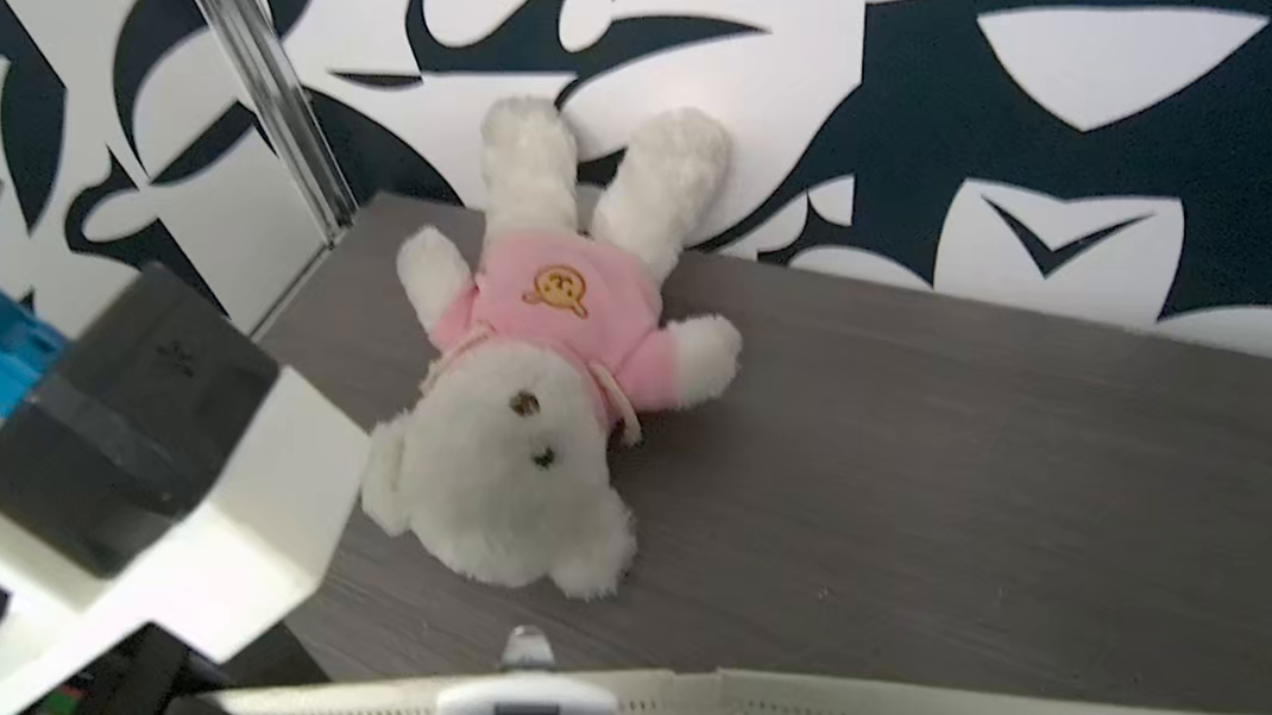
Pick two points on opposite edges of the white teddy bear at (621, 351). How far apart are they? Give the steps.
Actual size ~ 19.4 cm
Edges: (420, 321), (735, 369)
Apparent size = sqrt((735 - 420)**2 + (369 - 321)**2) = 319 px
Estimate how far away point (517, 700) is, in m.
0.082
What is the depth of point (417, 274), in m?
0.496
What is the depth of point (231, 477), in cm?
10.7
